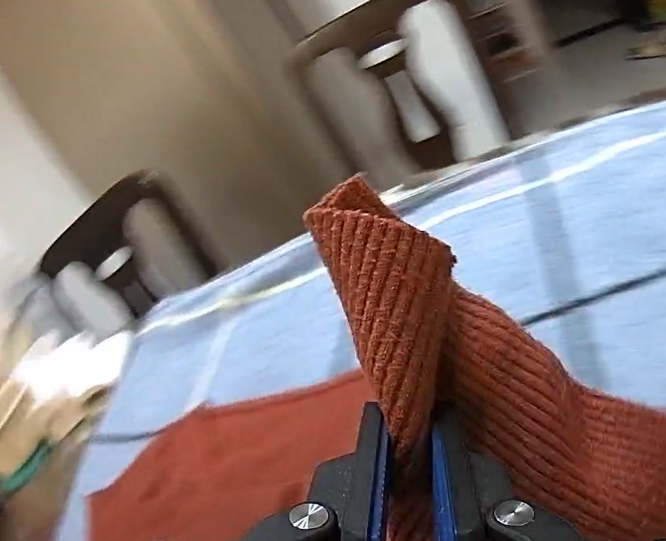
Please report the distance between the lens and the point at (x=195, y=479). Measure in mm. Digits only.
342
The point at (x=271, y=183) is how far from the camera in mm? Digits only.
1154
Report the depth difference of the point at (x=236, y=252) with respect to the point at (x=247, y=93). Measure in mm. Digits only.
249
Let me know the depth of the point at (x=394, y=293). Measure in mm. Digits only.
114
